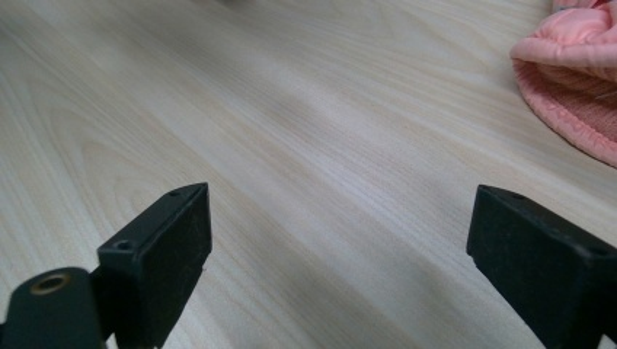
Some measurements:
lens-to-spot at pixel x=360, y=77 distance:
17.4 centimetres
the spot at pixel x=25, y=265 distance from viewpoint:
14.2 centimetres
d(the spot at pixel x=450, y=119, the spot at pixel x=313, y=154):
6.9 centimetres
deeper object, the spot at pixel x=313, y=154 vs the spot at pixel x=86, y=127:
the spot at pixel x=86, y=127
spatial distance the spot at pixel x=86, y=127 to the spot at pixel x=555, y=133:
24.3 centimetres
